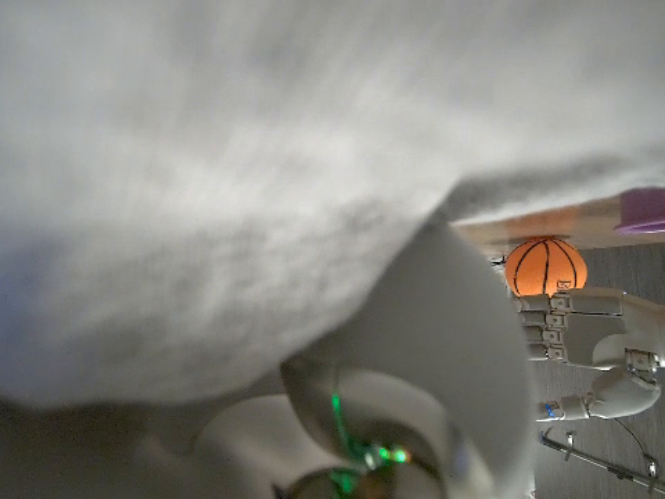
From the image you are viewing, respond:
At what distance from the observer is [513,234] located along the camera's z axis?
600mm

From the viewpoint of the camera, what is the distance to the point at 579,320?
454 mm

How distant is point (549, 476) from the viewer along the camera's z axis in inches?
72.26

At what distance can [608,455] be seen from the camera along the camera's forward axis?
1.725 metres

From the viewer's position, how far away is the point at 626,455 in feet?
5.534

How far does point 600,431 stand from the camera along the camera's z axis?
1.750 metres

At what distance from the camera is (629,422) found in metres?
1.692
